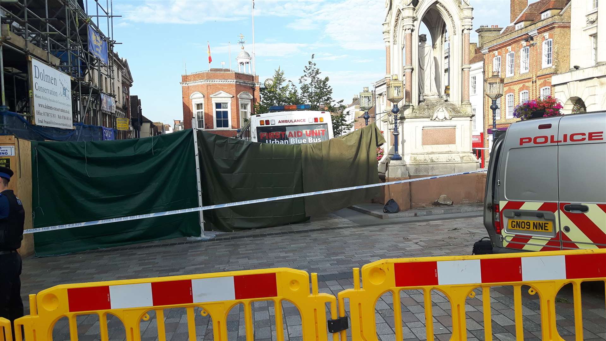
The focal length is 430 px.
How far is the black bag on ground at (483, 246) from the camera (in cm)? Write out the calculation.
Edges: (472, 246), (492, 246)
True span: about 28.3 cm
Apparent span = 492 - 472 = 20 px
Depth = focal length * true span / apparent span = 430 * 28.3 / 20 = 608.5 cm
